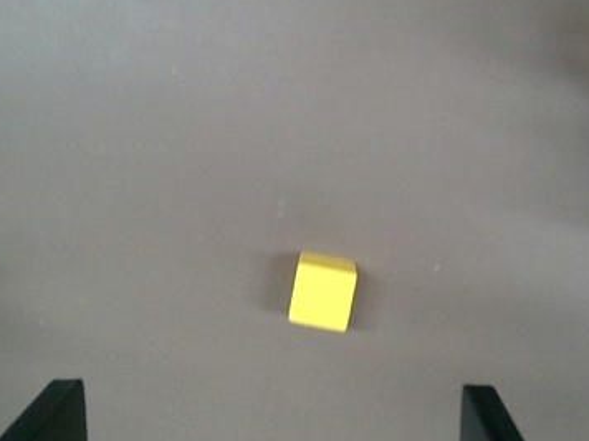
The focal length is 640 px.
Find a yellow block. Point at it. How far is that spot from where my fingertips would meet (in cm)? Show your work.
Where the fingertips would meet: at (279, 400), depth ≈ 16.4 cm
Yellow block: at (323, 293), depth ≈ 52.7 cm
Forward = object depth − fingertip depth = 52.7 − 16.4 = 36.3 cm
Right of the fingertips ≈ 1.2 cm
Down from the fingertips ≈ 4.4 cm
Distance = √(forward² + right² + down²) = √(36.3² + 1.2² + 4.4²) = 36.6 cm
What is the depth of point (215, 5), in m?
0.555
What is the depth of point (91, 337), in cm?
58.2
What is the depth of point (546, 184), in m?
0.563
